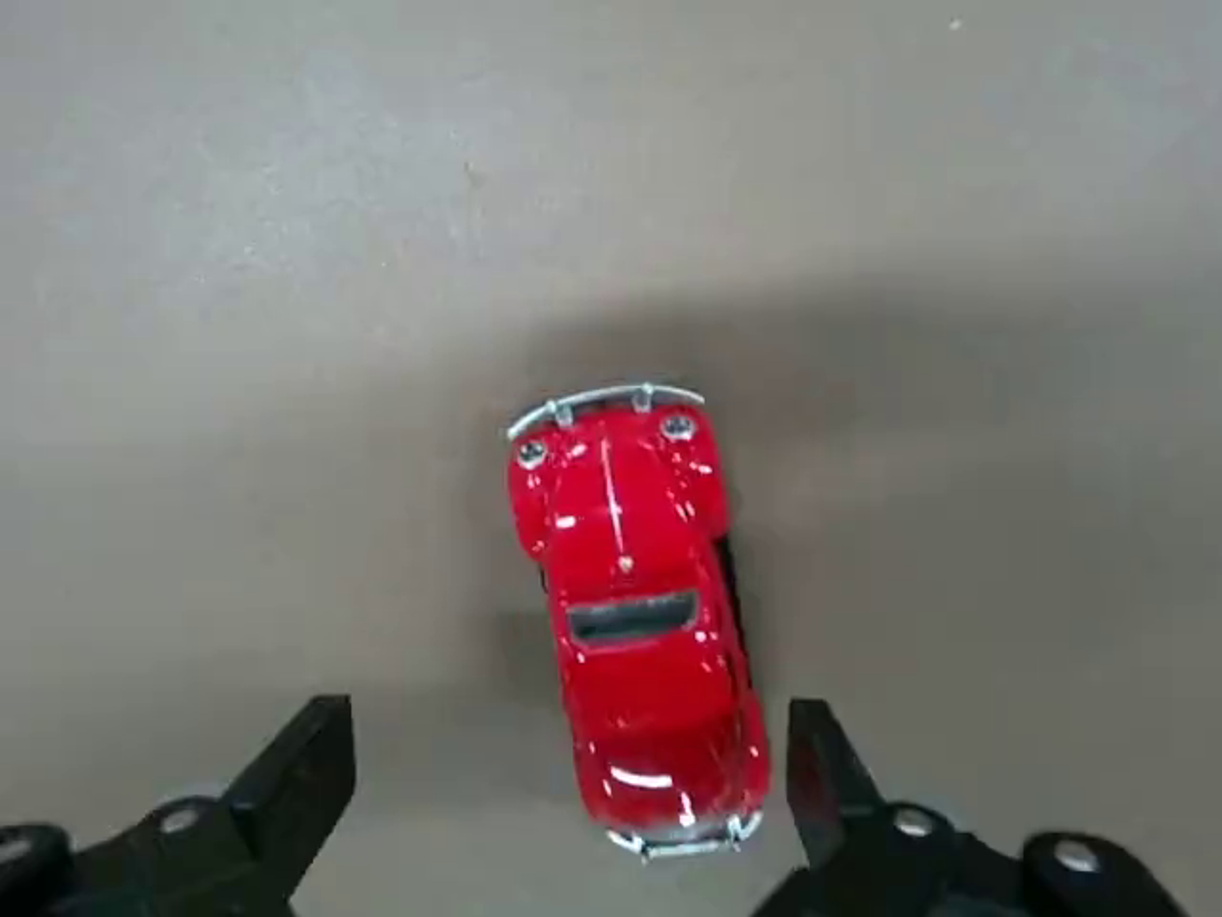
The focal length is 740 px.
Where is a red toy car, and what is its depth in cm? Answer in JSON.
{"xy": [632, 614], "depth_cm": 15.0}
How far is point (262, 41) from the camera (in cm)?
15.3
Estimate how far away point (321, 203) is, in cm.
16.1
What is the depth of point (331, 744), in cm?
13.1
